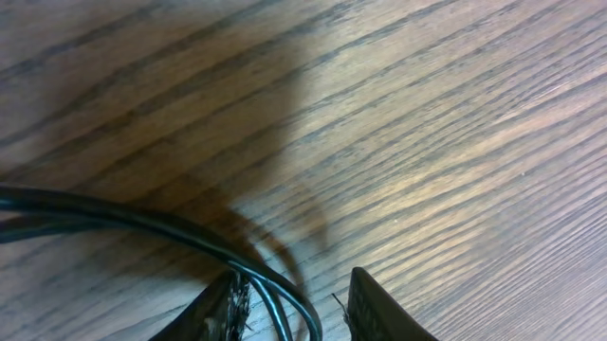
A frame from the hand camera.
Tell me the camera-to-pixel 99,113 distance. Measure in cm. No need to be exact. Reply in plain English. I'd estimate 7 centimeters.
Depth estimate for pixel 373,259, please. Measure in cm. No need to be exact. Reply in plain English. About 11 centimeters.
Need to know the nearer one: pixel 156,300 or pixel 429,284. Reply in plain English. The nearer one is pixel 156,300.
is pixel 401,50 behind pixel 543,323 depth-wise Nope.
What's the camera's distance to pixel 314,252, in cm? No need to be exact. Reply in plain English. Approximately 10 centimeters.
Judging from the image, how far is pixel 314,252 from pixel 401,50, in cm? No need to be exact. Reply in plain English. Approximately 7 centimeters.
